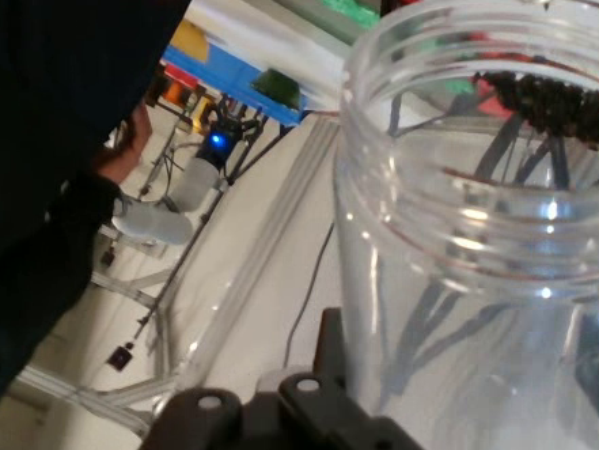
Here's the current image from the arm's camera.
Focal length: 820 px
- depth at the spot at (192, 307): 3.88 meters
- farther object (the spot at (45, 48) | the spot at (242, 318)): The spot at (242, 318)
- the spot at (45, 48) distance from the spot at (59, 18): 0.04 meters
